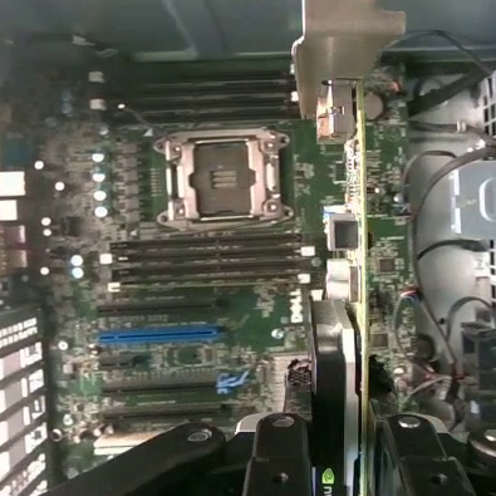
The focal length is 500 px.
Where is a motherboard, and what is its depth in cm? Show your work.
Location: (188, 261)
Endpoints: (39, 278), (405, 233)
Size in the image = sqrt((405 - 39)**2 + (278 - 233)**2) = 369 px
Actual size ~ 28.2 cm
Depth = focal length * actual size / size in the image = 500 * 28.2 / 369 = 38.2 cm
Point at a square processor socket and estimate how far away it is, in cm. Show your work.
Location: (222, 173)
Endpoints: (167, 182), (279, 178)
Size in the image = sqrt((279 - 167)**2 + (182 - 178)**2) = 112 px
Actual size ~ 8.4 cm
Depth = focal length * actual size / size in the image = 500 * 8.4 / 112 = 37.5 cm
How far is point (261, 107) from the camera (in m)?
0.376
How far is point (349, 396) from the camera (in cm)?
12.8
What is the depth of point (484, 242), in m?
0.394
